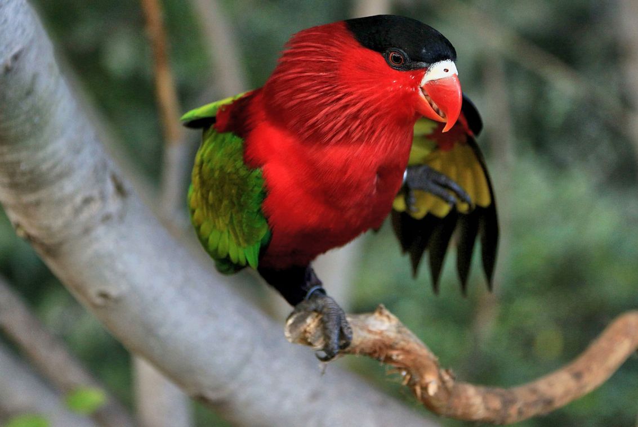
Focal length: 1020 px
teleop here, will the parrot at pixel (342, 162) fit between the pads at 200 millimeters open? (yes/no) yes
